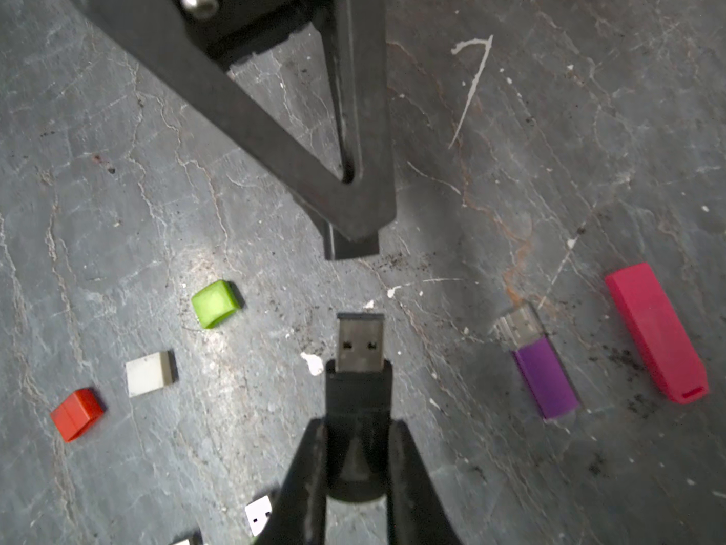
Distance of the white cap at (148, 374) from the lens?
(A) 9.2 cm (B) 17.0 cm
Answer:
(B) 17.0 cm
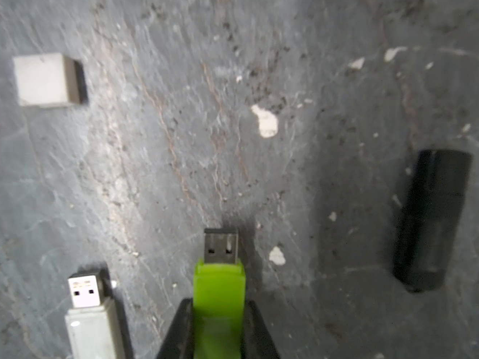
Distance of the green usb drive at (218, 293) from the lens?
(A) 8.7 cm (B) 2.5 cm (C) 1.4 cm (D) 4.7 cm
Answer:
(A) 8.7 cm
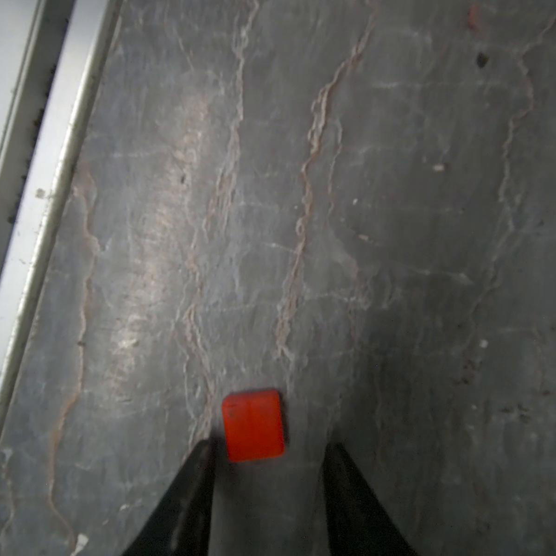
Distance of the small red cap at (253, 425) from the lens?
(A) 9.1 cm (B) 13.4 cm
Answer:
(A) 9.1 cm
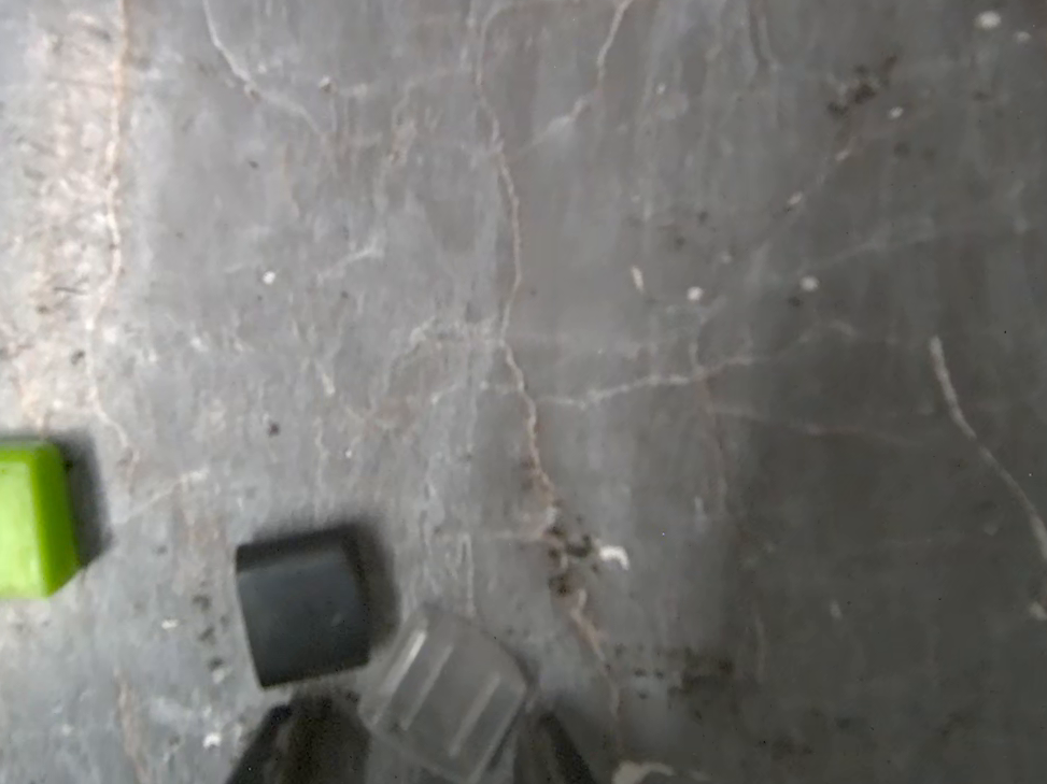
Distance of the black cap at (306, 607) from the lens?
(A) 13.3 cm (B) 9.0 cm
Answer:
(B) 9.0 cm
